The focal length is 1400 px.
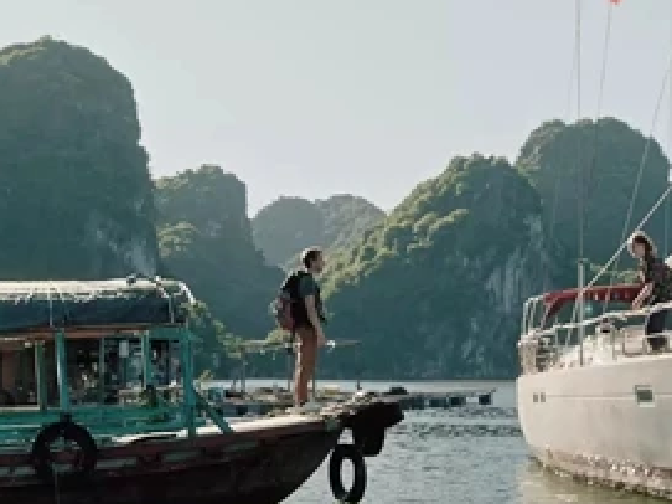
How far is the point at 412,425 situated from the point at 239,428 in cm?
4133

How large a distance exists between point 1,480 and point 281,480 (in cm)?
402

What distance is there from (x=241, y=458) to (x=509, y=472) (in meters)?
14.4

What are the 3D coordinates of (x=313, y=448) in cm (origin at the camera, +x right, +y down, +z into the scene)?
(-32, 283, 2014)

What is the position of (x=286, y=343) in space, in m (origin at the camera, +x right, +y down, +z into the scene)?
(-0.79, 1.45, 22.08)

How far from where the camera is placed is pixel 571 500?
24968 mm

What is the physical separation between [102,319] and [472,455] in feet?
76.1

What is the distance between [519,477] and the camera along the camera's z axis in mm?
31167

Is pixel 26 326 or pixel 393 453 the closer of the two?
pixel 26 326

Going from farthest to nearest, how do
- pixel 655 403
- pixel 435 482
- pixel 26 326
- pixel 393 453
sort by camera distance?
1. pixel 393 453
2. pixel 435 482
3. pixel 655 403
4. pixel 26 326

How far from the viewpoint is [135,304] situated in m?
19.2

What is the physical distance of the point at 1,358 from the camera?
25241 mm

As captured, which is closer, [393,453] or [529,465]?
[529,465]

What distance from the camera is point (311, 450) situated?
20.2m

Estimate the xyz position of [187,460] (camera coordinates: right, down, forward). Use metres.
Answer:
(-2.08, 2.91, 19.38)

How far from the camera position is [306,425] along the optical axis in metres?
19.9

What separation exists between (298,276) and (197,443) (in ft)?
8.99

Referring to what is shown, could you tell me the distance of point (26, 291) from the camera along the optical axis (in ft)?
63.6

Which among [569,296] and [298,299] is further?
[569,296]

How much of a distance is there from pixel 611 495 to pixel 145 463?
9554 millimetres

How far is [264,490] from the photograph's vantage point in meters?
20.1

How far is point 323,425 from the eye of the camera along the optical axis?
1998 cm

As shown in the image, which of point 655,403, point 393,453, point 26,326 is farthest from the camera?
point 393,453
